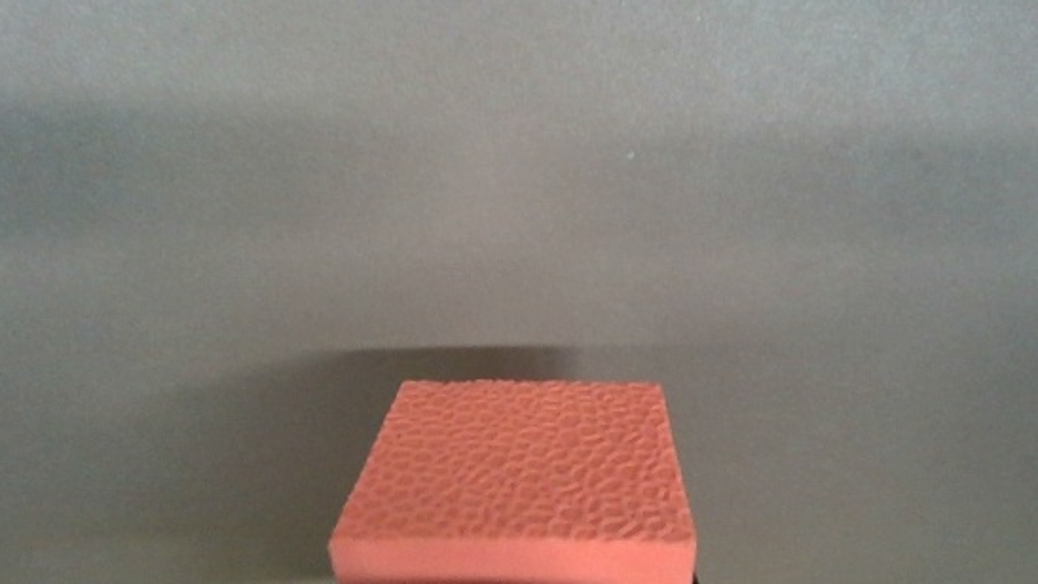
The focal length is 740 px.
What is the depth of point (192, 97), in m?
0.179
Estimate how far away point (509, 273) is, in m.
0.203
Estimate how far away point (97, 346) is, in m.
0.194
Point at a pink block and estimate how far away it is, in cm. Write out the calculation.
Pixel: (515, 533)
Opposite edges: (336, 573), (691, 573)
Span in pixels = 691 − 336 = 355 px
Real span ≈ 5.8 cm
Distance from the camera = focal length × real span / span in pixels = 740 × 5.8 / 355 = 12.1 cm
